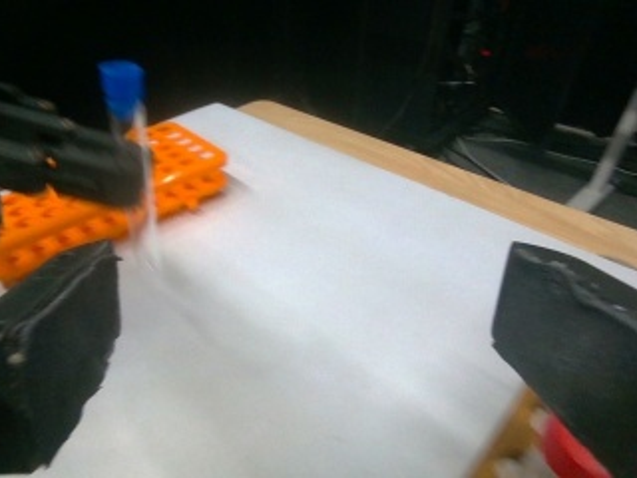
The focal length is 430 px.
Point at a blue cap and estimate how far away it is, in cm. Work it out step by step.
Location: (120, 74)
Edges: (120, 60), (120, 116)
Span in pixels = 116 - 60 = 56 px
Real span ≈ 2.5 cm
Depth = focal length * real span / span in pixels = 430 * 2.5 / 56 = 19.2 cm
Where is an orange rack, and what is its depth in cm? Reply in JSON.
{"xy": [52, 222], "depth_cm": 36.2}
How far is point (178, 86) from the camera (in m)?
1.339
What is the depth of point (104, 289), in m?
0.085
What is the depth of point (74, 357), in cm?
7.5
